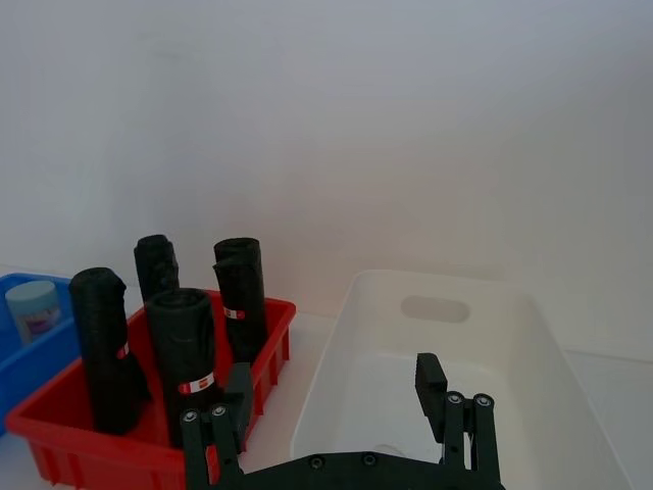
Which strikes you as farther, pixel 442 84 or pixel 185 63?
pixel 185 63

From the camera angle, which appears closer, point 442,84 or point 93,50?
point 442,84

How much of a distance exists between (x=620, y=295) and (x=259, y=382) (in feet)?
1.429

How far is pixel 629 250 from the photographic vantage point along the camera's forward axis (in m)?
0.459

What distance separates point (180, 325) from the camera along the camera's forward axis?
298mm

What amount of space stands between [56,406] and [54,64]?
1.532 feet

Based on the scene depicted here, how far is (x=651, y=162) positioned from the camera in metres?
0.421

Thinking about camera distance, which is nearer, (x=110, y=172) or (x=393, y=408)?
(x=393, y=408)

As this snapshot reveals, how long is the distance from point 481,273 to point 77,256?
0.640 meters

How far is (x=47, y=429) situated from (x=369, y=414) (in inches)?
11.03

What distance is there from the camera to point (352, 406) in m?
0.417

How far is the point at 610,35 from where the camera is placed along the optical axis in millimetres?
392

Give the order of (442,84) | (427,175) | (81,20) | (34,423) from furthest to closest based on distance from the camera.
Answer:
(81,20) > (427,175) > (442,84) > (34,423)

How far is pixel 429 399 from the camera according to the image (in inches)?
5.74

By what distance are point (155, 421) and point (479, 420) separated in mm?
367

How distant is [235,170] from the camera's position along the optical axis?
1.802 ft

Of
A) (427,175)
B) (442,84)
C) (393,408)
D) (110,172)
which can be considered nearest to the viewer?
(393,408)

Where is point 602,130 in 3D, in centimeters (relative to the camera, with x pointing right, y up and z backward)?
(29.4, 12.2, -42.2)

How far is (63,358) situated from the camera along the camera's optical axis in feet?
1.434

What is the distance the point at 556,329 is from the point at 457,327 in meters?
0.153

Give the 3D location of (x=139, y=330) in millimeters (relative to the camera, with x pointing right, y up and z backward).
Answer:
(-211, -97, -456)

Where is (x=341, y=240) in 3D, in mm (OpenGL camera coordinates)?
(23, 7, -548)

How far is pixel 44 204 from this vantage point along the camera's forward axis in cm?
65.1
